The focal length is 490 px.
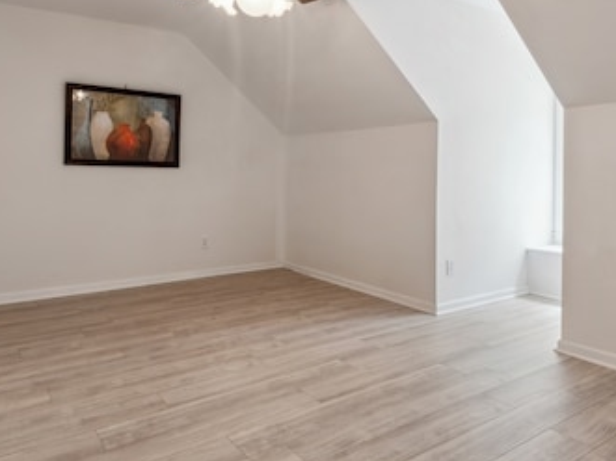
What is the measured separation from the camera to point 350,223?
4.79 meters

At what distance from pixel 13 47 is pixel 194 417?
355 cm

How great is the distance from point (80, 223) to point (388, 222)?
9.12 feet

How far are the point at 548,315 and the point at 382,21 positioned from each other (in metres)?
2.65

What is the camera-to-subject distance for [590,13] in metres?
2.32

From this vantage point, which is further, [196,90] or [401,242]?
[196,90]

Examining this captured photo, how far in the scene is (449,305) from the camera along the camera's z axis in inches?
159

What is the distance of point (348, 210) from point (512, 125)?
172 centimetres

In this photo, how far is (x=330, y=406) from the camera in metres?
2.46

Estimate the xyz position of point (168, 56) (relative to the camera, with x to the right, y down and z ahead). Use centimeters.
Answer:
(-137, -174, 480)

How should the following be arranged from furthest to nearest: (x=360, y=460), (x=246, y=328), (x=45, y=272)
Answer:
(x=45, y=272) > (x=246, y=328) > (x=360, y=460)

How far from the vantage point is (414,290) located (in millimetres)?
4145

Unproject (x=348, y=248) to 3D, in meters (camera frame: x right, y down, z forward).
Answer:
(0.42, 0.15, 4.83)

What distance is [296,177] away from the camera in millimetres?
5477

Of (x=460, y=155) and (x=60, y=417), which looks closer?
(x=60, y=417)

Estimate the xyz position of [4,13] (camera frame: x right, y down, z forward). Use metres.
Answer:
(-2.51, -1.82, 4.07)

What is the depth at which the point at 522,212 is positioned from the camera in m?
4.53

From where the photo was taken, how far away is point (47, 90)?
4317 mm

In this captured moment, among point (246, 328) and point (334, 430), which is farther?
point (246, 328)

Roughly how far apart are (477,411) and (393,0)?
2.72 metres

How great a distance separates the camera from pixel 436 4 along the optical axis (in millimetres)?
3595

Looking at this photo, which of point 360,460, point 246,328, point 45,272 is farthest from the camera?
point 45,272

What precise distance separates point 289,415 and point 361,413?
1.11 feet
